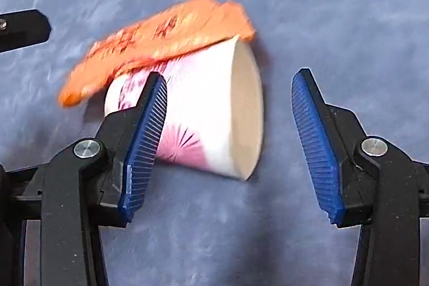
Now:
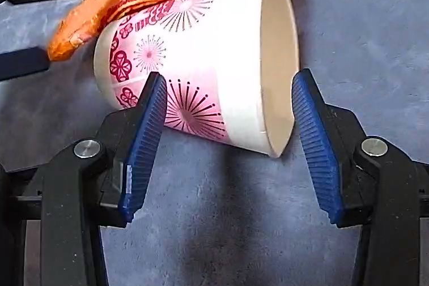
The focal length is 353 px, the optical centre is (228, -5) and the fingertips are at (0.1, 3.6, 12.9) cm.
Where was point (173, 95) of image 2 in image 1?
[167, 134]
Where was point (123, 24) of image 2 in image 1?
[127, 81]
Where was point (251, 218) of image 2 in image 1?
[229, 225]
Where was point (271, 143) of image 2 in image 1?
[240, 170]
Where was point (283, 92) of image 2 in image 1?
[249, 132]
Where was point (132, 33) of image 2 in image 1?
[135, 88]
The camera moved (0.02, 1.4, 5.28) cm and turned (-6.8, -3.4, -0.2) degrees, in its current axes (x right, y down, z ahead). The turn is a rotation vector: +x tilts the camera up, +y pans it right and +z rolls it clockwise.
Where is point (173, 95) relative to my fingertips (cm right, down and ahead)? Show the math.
Same point in image 1: (167, 134)
Lens distortion: too large to triangulate
Depth by eye ≈ 13.9 cm
Right of the camera ≈ -2.3 cm
Down from the camera ≈ 4.1 cm
From the fingertips = (right, down, depth) - fingertips = (-2.3, 4.1, 13.9) - (0.1, 3.6, 12.9) = (-2.4, 0.5, 1.0) cm
If I closed now, would that point be between the fingertips? maybe
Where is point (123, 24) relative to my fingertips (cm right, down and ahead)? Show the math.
Same point in image 1: (127, 81)
Lens distortion: too large to triangulate
Depth by eye ≈ 16.3 cm
Right of the camera ≈ -5.0 cm
Down from the camera ≈ 1.4 cm
From the fingertips = (right, down, depth) - fingertips = (-5.0, 1.4, 16.3) - (0.1, 3.6, 12.9) = (-5.1, -2.2, 3.4) cm
If I closed now, would that point be between the fingertips? no
